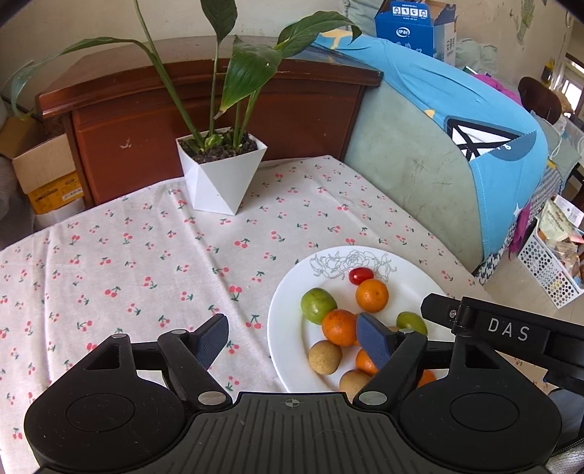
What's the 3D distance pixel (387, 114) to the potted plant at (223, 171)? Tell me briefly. About 30.8 centimetres, straight-line.
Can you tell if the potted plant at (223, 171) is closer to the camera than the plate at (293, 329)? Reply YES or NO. NO
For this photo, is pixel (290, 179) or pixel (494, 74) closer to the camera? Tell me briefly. Should be pixel (290, 179).
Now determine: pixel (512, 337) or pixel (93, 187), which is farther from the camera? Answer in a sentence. It's pixel (93, 187).
